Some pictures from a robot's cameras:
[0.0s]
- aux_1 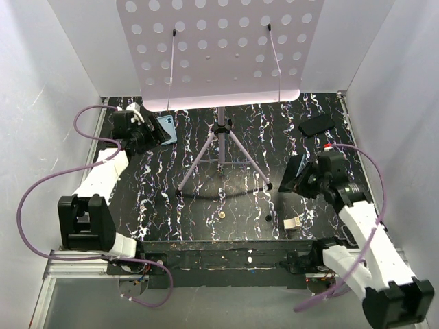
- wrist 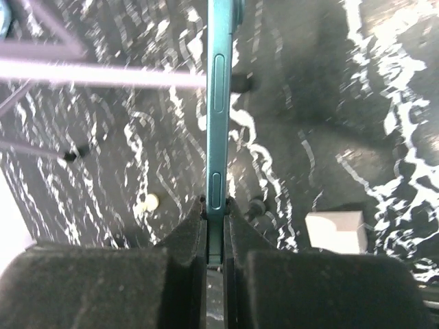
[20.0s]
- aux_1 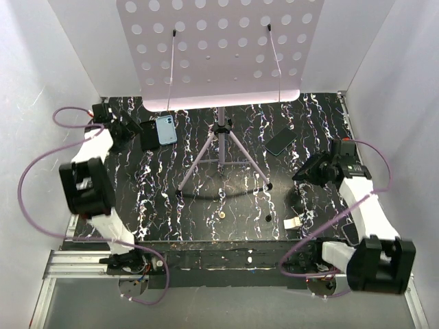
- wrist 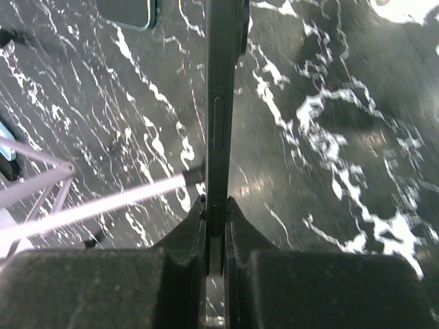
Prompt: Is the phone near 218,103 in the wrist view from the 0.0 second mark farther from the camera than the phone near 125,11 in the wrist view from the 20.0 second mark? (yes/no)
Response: no

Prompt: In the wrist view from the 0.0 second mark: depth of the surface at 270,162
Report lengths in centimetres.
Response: 27.0

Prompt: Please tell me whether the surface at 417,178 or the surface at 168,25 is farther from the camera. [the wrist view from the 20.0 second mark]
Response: surface at 168,25

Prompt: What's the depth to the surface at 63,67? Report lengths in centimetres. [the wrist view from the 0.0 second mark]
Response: 19.2

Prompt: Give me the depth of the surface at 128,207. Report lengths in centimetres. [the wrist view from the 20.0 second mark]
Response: 39.4

